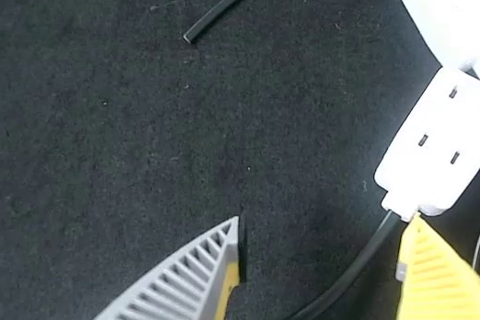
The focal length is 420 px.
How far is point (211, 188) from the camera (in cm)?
17.5
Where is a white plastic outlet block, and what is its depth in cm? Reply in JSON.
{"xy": [444, 141], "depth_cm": 14.9}
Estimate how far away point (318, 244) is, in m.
0.163
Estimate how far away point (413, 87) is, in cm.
17.7
